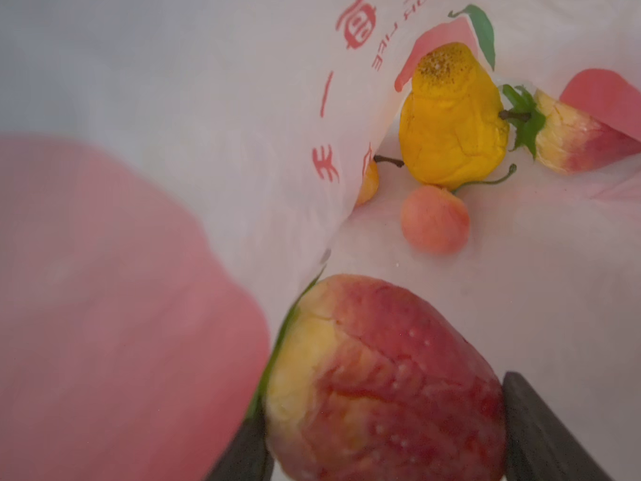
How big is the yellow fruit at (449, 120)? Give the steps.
Real span ≈ 7.0 cm
Edge pixels: (431, 52), (466, 181)
Span in the image = √((466 − 431)² + (181 − 52)²) = 134 px
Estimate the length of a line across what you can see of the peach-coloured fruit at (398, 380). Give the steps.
Real span ≈ 5.8 cm
Edge pixels: (268, 380), (498, 380)
Span in the image = 498 − 268 = 230 px
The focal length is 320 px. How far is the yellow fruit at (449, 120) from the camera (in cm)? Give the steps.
Distance from the camera = focal length × real span / span in the image = 320 × 7.0 / 134 = 16.7 cm
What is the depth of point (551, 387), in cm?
14.9
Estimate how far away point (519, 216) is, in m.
0.181
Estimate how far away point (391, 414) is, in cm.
7.0
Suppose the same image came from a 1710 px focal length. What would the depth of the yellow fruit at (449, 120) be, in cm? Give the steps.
Distance from the camera = focal length × real span / span in the image = 1710 × 7.0 / 134 = 89.3 cm
